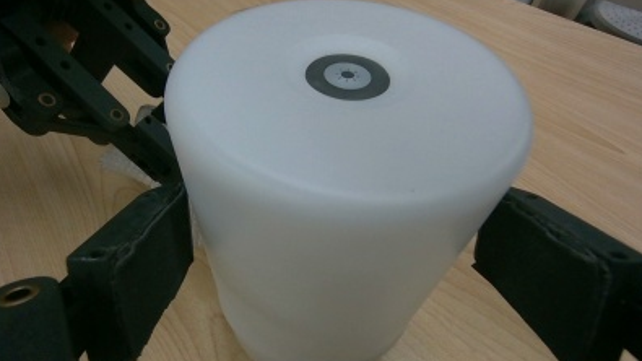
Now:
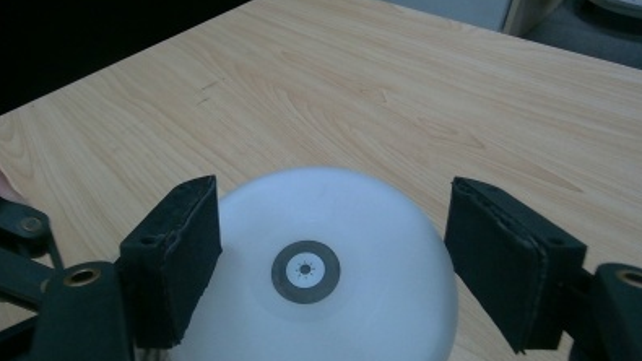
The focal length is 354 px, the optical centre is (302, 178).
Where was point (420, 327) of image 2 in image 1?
moved
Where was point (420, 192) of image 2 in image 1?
hidden
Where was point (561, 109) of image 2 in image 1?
[602, 81]
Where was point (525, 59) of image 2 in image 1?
[566, 35]
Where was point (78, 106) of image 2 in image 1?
hidden
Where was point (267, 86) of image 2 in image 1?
hidden
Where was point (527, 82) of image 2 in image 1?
[567, 54]
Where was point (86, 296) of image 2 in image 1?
on the gripper
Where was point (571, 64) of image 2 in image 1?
[611, 45]
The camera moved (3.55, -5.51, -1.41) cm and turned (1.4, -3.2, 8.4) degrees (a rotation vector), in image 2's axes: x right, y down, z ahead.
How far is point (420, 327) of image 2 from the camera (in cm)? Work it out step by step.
Same point in image 1: it moved, so can't triangulate
Depth ≈ 8.8 cm
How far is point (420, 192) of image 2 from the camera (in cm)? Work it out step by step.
Same point in image 1: hidden, so can't triangulate
Depth ≈ 26.1 cm
